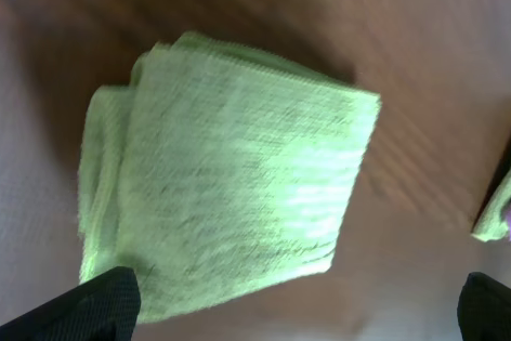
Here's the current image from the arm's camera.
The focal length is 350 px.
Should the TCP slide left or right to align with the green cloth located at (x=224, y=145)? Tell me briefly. To reach the green cloth located at (x=224, y=145), the hand has to go left.
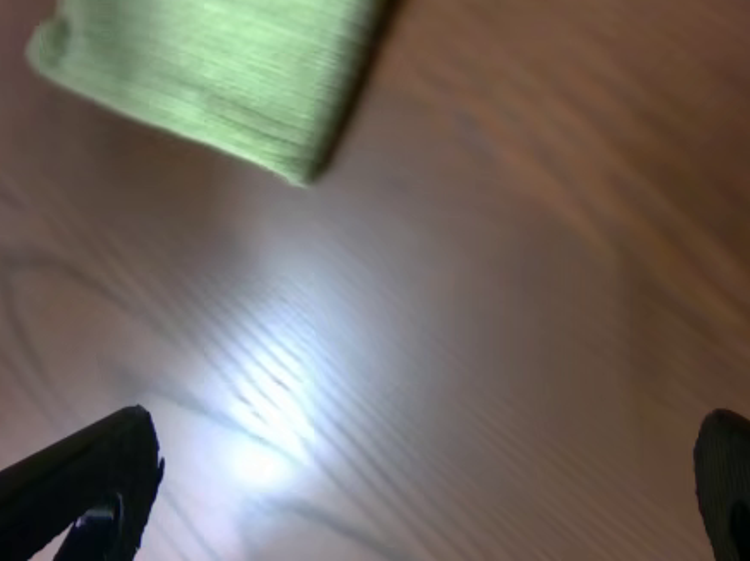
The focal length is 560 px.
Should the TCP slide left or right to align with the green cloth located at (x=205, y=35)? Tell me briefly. To reach the green cloth located at (x=205, y=35), the hand has to go left.
